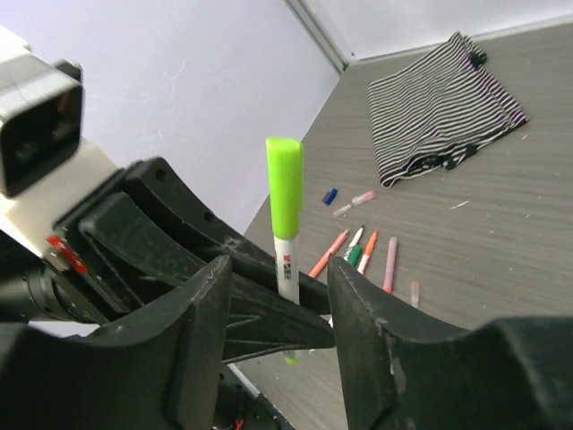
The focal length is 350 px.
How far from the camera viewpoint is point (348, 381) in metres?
0.103

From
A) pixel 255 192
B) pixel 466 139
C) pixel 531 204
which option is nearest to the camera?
pixel 531 204

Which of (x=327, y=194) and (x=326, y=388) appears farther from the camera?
(x=327, y=194)

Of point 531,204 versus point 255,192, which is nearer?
point 531,204

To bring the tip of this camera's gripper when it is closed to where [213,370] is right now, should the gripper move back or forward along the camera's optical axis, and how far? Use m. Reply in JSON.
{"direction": "back", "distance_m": 0.038}

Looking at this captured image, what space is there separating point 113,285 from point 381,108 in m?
0.637

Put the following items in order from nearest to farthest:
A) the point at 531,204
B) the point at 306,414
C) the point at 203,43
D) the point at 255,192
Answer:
the point at 531,204, the point at 306,414, the point at 203,43, the point at 255,192

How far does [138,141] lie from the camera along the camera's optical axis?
677 millimetres

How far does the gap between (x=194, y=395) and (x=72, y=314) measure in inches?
5.62

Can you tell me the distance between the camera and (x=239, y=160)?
2.648ft

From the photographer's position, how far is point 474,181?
1.588 feet

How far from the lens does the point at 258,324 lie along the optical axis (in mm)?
167

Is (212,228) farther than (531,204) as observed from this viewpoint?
No

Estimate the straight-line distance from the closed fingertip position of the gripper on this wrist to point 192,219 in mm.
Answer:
51

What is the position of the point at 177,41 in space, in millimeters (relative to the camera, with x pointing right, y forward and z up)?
(-204, 684, 348)

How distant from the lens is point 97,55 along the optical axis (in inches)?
24.11

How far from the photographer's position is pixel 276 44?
0.805 meters

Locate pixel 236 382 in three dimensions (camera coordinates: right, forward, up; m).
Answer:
(-0.072, 0.564, -0.264)

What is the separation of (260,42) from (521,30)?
496mm

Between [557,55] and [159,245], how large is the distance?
61.6 cm

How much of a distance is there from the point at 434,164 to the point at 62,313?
0.506 m

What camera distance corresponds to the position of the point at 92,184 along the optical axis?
6.51 inches

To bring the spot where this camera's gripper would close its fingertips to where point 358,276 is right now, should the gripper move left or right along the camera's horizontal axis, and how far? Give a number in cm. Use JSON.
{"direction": "right", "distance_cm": 2.7}

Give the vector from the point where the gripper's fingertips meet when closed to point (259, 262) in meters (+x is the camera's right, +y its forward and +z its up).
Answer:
(-0.009, 0.024, -0.004)

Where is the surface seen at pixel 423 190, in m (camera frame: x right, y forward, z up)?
(0.215, 0.533, 0.044)

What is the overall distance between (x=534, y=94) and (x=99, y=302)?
591mm

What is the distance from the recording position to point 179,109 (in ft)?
2.333
